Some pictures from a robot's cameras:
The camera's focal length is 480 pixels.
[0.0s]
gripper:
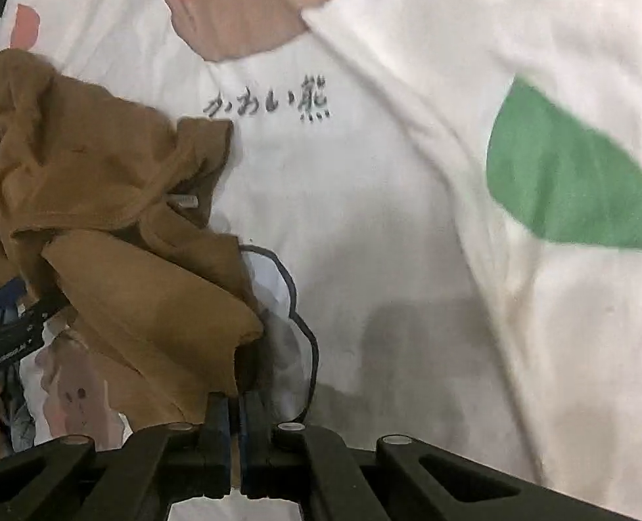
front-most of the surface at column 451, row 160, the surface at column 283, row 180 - the surface at column 451, row 160
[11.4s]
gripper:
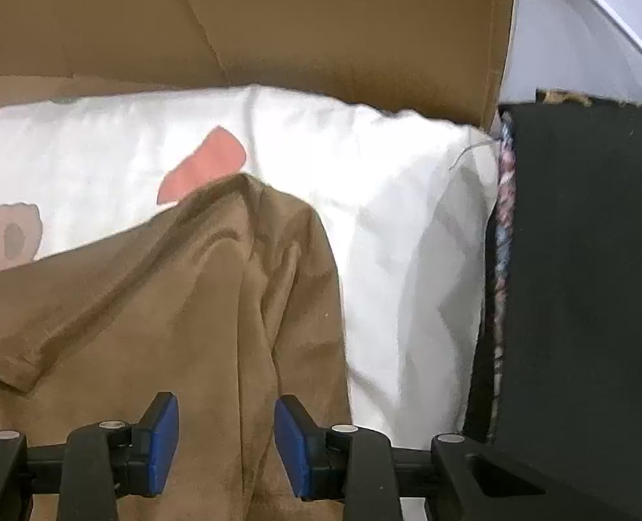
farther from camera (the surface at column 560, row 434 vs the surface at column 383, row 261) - the surface at column 383, row 261
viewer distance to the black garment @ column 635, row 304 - 14.5 centimetres
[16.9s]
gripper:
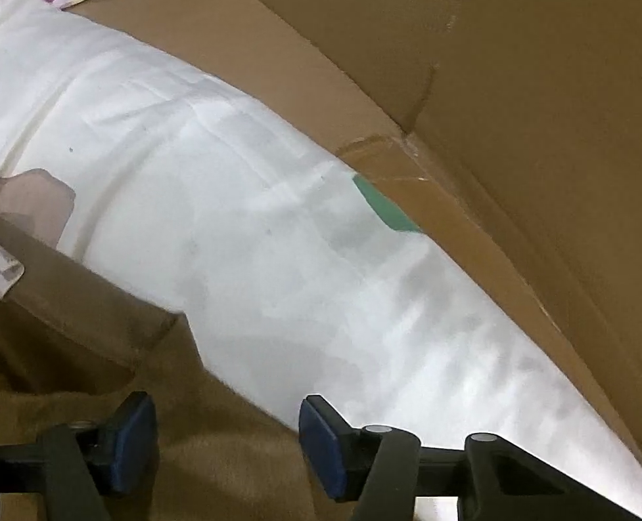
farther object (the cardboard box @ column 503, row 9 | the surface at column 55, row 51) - the surface at column 55, row 51
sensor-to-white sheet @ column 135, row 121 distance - 20.4 centimetres
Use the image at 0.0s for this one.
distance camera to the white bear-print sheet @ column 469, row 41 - 16.8 centimetres
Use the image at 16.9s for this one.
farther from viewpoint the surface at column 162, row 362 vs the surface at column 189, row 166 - the surface at column 189, row 166
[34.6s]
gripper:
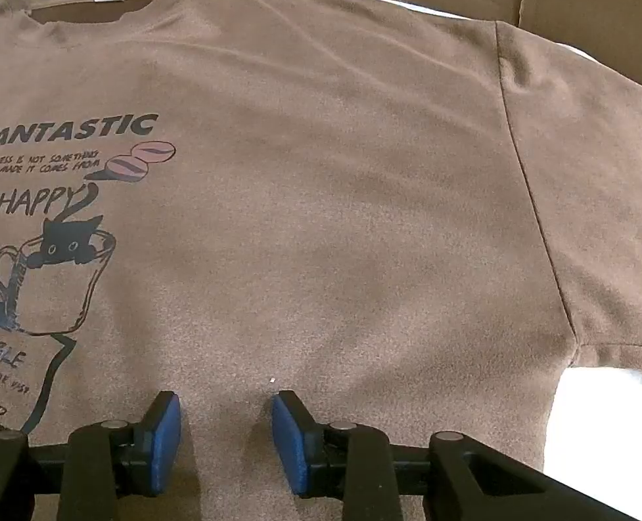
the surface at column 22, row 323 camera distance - 16.3 centimetres
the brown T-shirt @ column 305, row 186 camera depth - 20.4 centimetres
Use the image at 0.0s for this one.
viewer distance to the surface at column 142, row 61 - 34.9 centimetres
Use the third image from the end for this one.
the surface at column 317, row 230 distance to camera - 28.0 centimetres
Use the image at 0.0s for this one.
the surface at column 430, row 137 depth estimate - 18.5 centimetres
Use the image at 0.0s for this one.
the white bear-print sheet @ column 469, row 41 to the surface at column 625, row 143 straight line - 7.2 centimetres
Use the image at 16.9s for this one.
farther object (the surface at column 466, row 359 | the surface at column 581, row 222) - the surface at column 581, row 222
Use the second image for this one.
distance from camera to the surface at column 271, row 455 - 22.2 centimetres
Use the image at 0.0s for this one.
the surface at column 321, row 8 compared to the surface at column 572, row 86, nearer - the surface at column 572, row 86
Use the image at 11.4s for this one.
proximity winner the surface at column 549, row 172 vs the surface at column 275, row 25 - the surface at column 549, row 172
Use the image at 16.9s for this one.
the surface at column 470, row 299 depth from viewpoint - 18.1 centimetres
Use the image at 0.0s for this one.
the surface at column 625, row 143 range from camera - 13.0 centimetres
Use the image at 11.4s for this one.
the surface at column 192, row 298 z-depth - 27.0 centimetres
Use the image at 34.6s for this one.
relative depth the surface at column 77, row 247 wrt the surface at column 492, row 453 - 10.0 centimetres
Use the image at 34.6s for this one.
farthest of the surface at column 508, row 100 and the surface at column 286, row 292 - the surface at column 508, row 100
